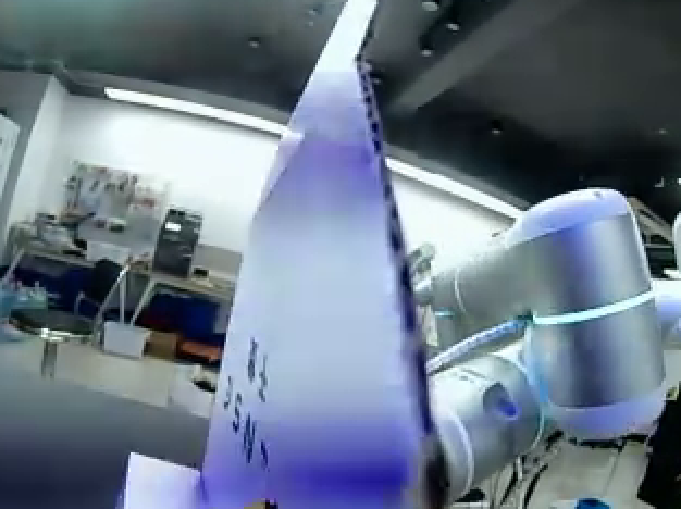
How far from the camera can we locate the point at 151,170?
185.68 inches

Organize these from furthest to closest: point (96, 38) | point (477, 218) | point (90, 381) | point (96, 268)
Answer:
1. point (477, 218)
2. point (96, 38)
3. point (90, 381)
4. point (96, 268)

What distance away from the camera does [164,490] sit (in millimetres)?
200

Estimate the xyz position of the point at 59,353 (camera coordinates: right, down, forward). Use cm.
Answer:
(-226.7, 73.5, 316.7)

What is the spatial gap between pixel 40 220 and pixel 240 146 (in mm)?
2326

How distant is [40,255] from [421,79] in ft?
13.02

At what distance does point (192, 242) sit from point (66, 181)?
69.74 inches

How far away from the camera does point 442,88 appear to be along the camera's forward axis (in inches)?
153.24

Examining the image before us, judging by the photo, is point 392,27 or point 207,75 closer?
point 392,27

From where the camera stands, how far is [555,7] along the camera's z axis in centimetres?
229.0

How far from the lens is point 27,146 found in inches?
151.72

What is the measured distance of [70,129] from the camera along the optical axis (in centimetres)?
451.9

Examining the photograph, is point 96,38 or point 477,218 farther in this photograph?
point 477,218

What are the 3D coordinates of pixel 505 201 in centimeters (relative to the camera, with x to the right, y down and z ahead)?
(200.3, -69.8, 533.3)

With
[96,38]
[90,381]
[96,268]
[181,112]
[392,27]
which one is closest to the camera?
[96,268]

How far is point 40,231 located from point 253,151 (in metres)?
2.45

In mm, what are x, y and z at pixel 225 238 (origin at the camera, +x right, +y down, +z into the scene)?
(-1228, -193, 4847)

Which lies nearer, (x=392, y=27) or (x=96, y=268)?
(x=96, y=268)

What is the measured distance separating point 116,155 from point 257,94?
1694 mm

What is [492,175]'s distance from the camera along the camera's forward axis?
5.31m

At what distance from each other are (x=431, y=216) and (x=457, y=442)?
5328 mm

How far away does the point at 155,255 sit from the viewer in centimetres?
422.1

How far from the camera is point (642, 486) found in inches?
86.04
